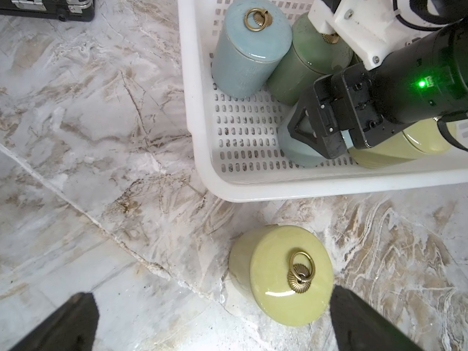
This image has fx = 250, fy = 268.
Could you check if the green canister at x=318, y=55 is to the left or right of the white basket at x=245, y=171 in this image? right
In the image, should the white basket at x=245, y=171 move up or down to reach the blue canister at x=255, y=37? up
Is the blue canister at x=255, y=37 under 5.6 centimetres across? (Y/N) N.
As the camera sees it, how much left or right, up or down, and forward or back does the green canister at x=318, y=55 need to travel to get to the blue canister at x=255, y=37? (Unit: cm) left 7.3 / up 1.1 / back 1.6
